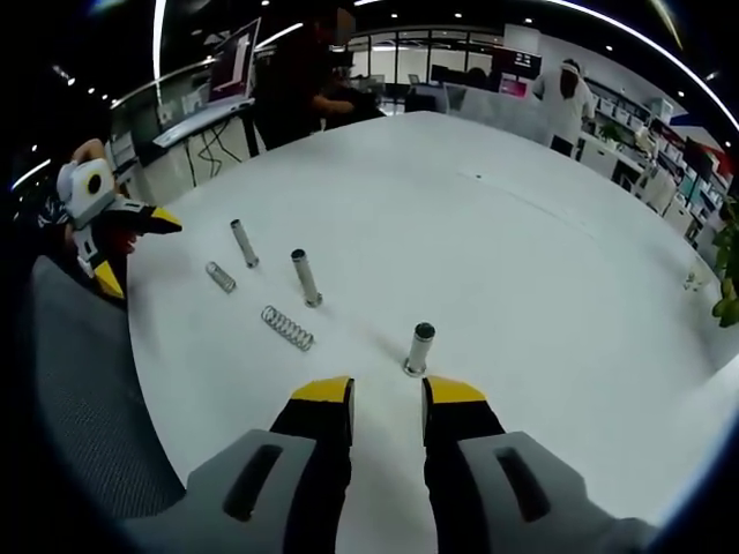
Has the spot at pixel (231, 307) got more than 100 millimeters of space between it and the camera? yes
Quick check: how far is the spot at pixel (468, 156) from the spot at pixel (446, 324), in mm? roughly 476 millimeters
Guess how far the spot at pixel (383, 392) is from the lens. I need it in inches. roughly 6.4 inches
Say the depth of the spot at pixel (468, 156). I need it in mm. roughly 513 millimeters
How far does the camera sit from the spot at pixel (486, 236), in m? roughly 0.291 meters
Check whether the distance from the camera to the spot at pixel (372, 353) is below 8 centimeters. no
